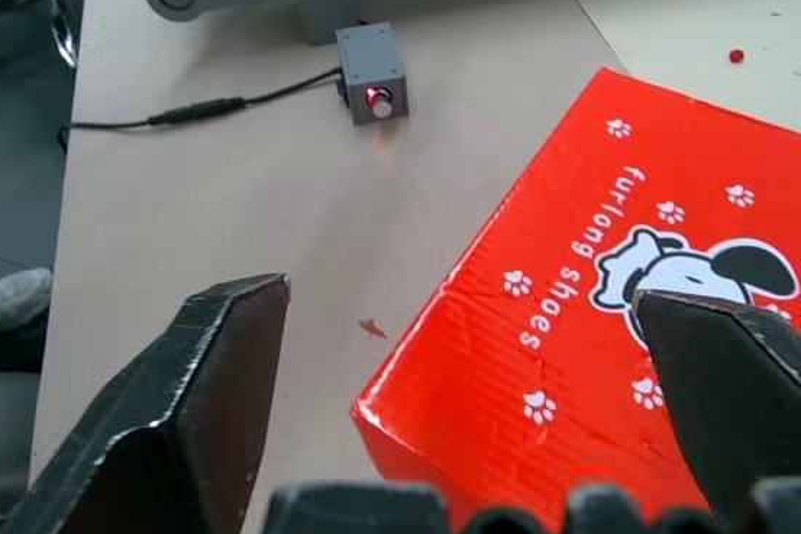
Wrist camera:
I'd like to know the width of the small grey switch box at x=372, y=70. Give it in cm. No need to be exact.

About 4 cm, judging by the image.

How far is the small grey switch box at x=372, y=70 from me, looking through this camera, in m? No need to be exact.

The depth is 0.36 m.

